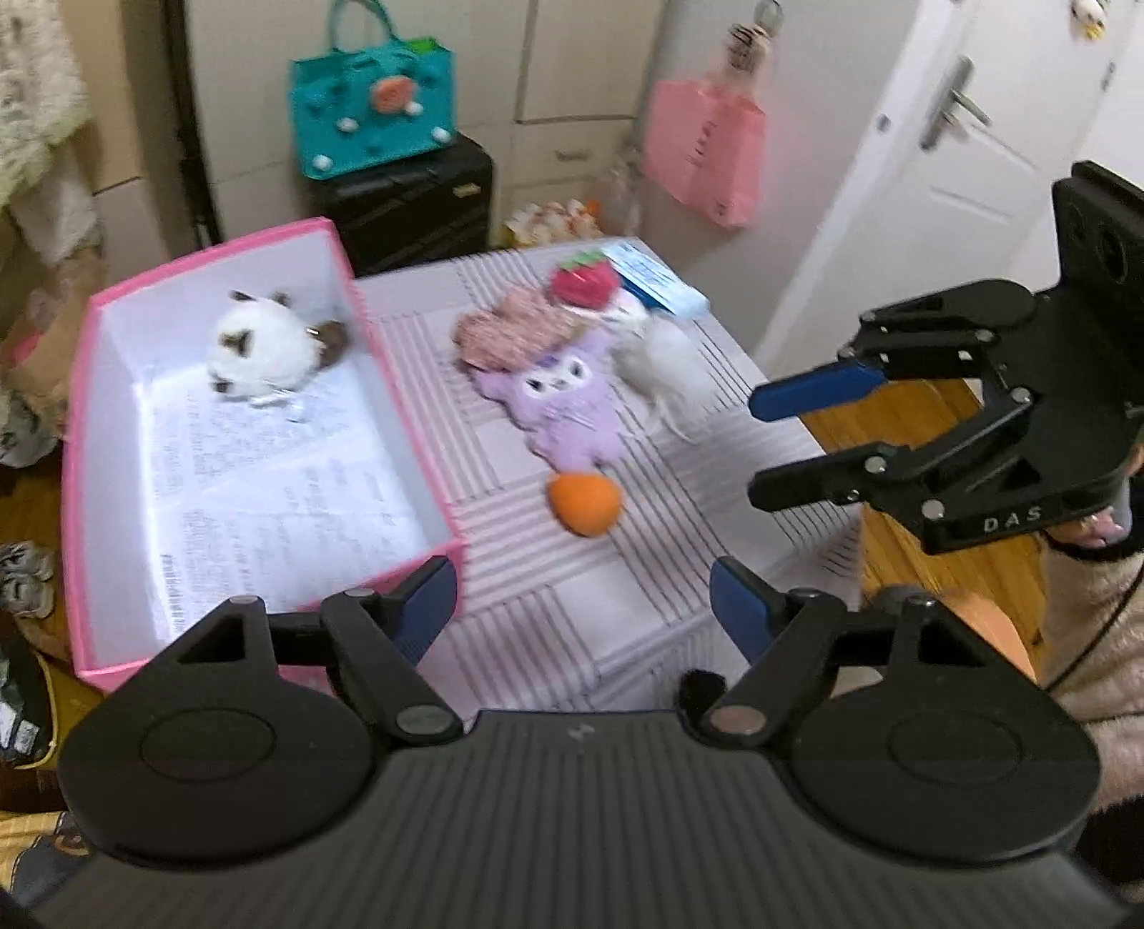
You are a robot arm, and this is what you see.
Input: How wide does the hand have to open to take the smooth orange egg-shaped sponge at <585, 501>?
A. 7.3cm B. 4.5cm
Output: B
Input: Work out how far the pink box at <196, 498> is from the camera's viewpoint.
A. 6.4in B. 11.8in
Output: B
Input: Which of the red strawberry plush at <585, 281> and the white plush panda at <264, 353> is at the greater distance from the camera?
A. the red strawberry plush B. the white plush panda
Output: A
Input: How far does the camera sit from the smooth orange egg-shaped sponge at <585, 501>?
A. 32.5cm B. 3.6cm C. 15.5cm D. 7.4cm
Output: A
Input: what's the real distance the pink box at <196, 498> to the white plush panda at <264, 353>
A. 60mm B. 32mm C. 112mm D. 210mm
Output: C
